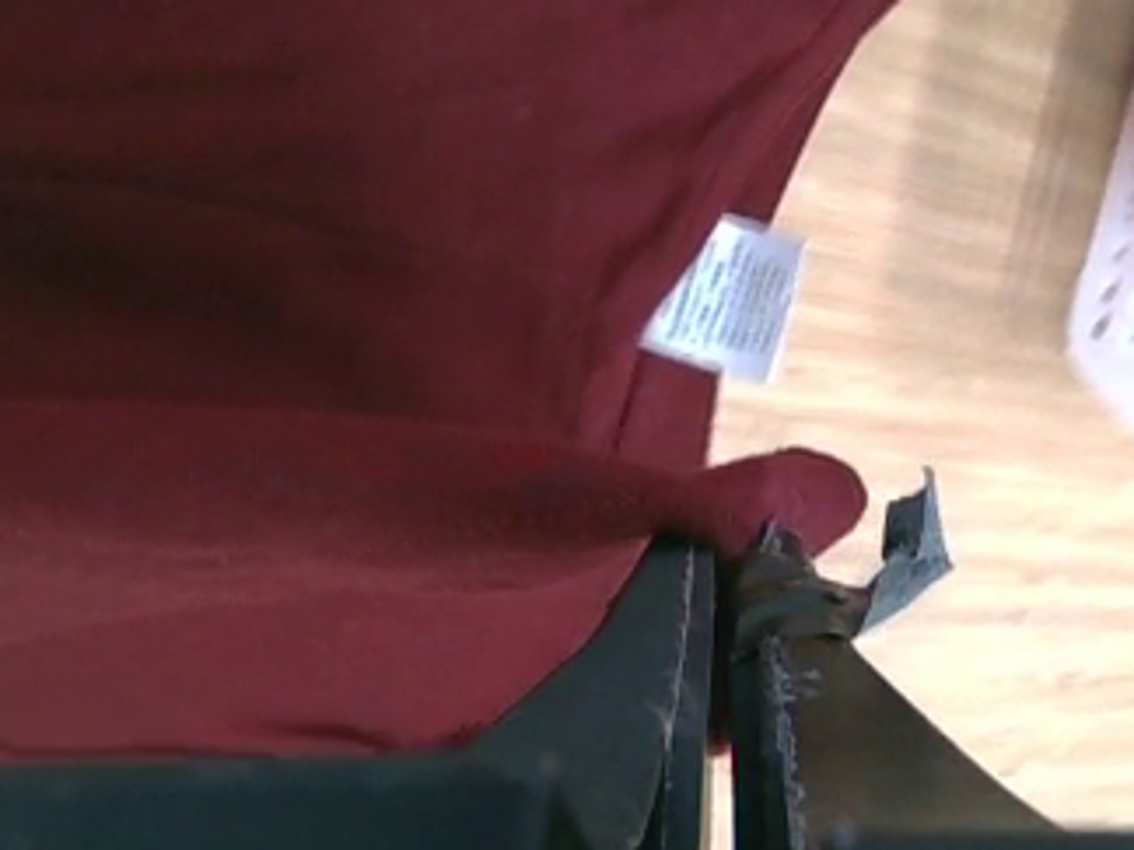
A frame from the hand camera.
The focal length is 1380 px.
If a crop mistakenly cut the part of the dark maroon cloth t-shirt at pixel (211, 50) out of the photo, which half was removed, right or left? -> Left
Someone sees this photo reflected in a mirror. Which half, left or right, should they look at to find the part of the dark maroon cloth t-shirt at pixel (211, 50)? -> Right
